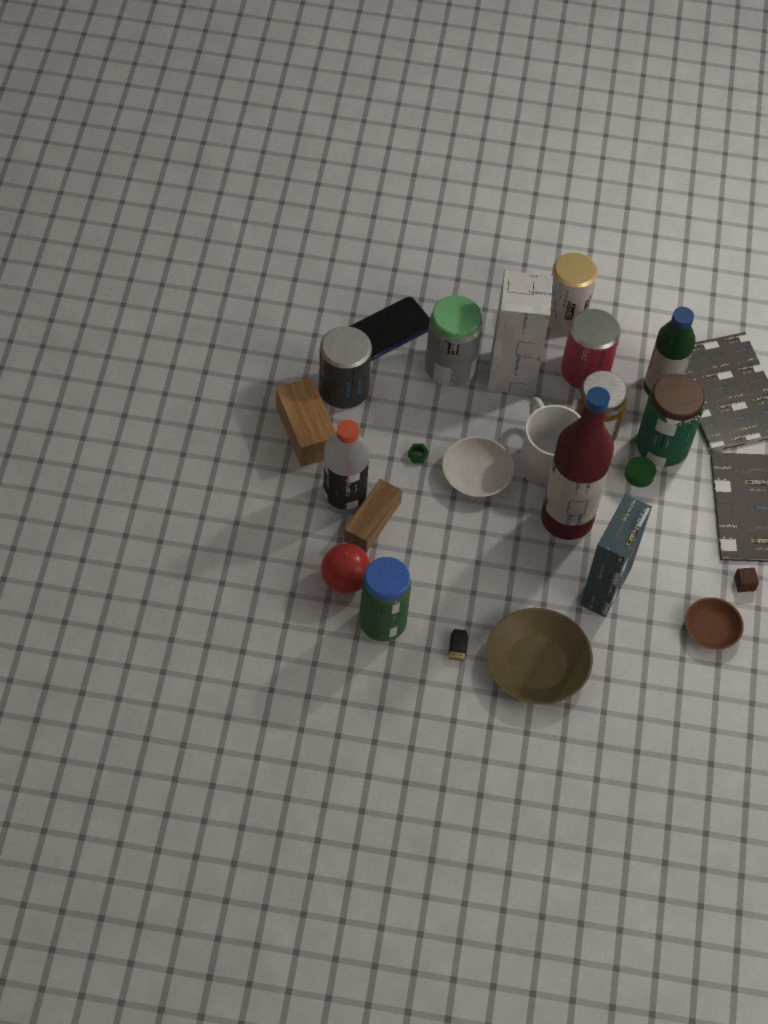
What's the distance to the block at (746,579) from the camera position? (in feet)
8.2 ft
Is the separation between the bowl at (714,623) and the camera under 20 ft?
Yep
Guess how far the point at (767,462) is from the lens. (in feet)
8.6 ft
If I'm looking through this camera, how far away is the plate at (539,656)? (in feet)
8.0 ft
